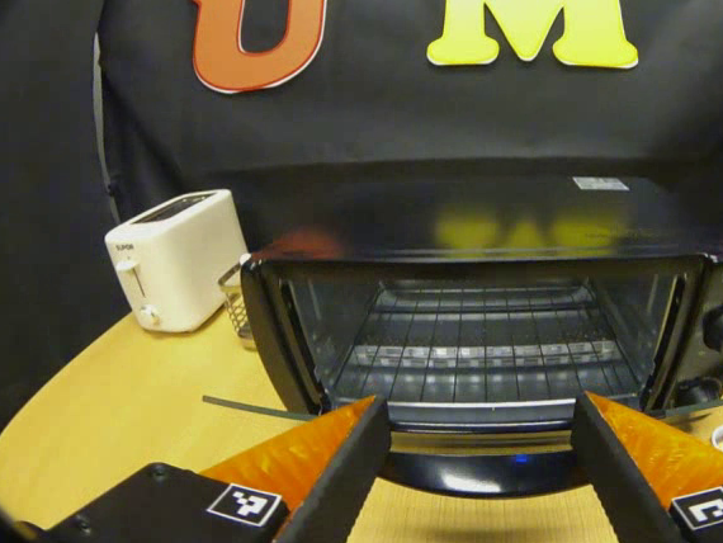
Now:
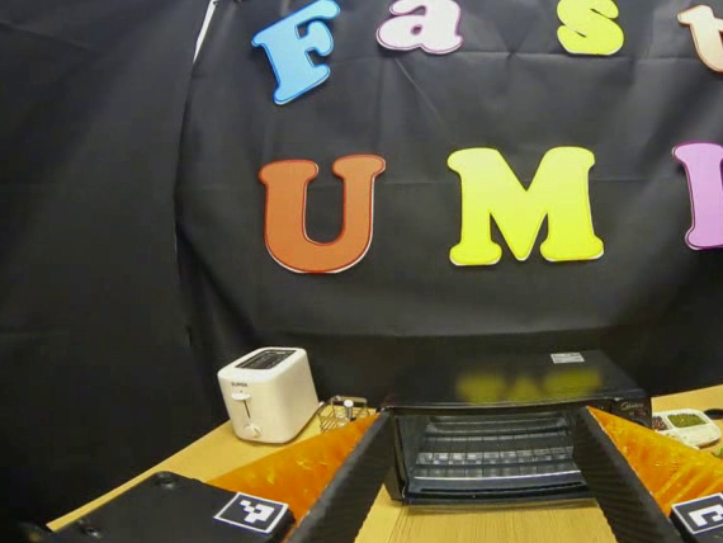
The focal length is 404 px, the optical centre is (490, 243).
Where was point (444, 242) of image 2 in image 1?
[420, 37]
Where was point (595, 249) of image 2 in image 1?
[627, 56]
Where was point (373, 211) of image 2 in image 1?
[326, 7]
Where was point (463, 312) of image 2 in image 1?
[444, 128]
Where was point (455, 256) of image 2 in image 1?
[435, 53]
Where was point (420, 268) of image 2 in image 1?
[386, 71]
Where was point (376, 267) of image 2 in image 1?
[327, 74]
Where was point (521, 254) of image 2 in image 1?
[527, 53]
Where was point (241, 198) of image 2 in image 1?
[171, 25]
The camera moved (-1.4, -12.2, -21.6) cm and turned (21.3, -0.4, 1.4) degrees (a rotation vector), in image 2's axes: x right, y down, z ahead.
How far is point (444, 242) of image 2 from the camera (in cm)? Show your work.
In image 1: (420, 37)
Lens distortion: too large to triangulate
Depth by eye ~ 83.9 cm
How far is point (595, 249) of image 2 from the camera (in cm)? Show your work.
In image 1: (627, 56)
Lens distortion: too large to triangulate
Depth by eye ~ 84.9 cm
